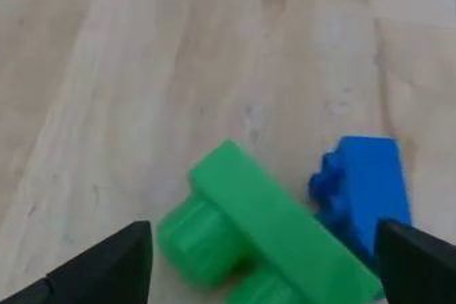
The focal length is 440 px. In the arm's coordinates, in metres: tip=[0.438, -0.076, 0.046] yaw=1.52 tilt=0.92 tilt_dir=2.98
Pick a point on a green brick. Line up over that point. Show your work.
Green brick: pixel (257, 253)
Where the gripper would land: (237, 276)
Gap right in the image ≈ 0.004 m
Gap up in the image ≈ 0.004 m
Image right, in the arm's axes = (cos(yaw), sin(yaw)) = (cos(1.52), sin(1.52)) = (0.051, 0.999)
Image up, in the arm's axes = (-sin(yaw), cos(yaw)) = (-0.999, 0.051)
Move = gap right × image right + gap up × image up = 0.004 × (0.051, 0.999) + 0.004 × (-0.999, 0.051) = (-0.004, 0.004) m
New position = tip + move = (0.438, -0.076) + (-0.004, 0.004) = (0.434, -0.072) m
Distance to move = √((-0.004)² + 0.004²) = 0.006 m
Lined up to begin with (within 0.02 m)? 0.006 < 0.02, so yes
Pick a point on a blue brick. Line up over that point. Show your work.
Blue brick: pixel (366, 193)
Where the gripper would land: (237, 276)
Gap right in the image ≈ 0.036 m
Gap up in the image ≈ 0.020 m
Image right, in the arm's axes = (cos(yaw), sin(yaw)) = (cos(1.52), sin(1.52)) = (0.051, 0.999)
Image up, in the arm's axes = (-sin(yaw), cos(yaw)) = (-0.999, 0.051)
Move = gap right × image right + gap up × image up = 0.036 × (0.051, 0.999) + 0.020 × (-0.999, 0.051) = (-0.018, 0.037) m
New position = tip + move = (0.438, -0.076) + (-0.018, 0.037) = (0.420, -0.039) m
Distance to move = √((-0.018)² + 0.037²) = 0.041 m
Lined up to begin with (within 0.02 m)? 0.041 ≥ 0.02, so no
